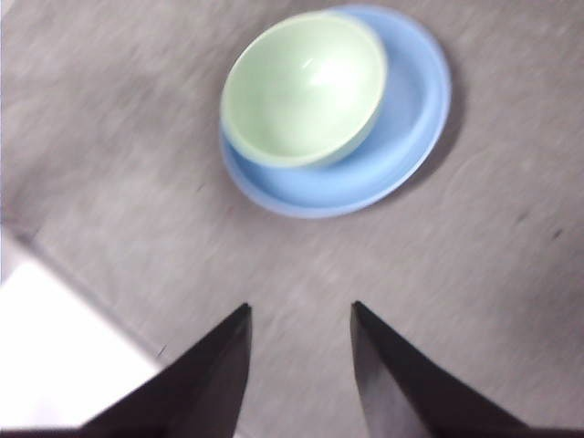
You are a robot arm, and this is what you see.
depth to point (x=141, y=360) (centimeters) ... 37.0
camera depth of point (x=201, y=124) (centimeters) ... 42.9
depth of point (x=448, y=254) (centimeters) ... 30.5
point (x=453, y=328) depth from viewpoint (centimeters) ... 29.0
point (x=182, y=109) camera depth (centimeters) ... 44.3
point (x=65, y=15)/point (x=428, y=306) closer to camera ... point (x=428, y=306)
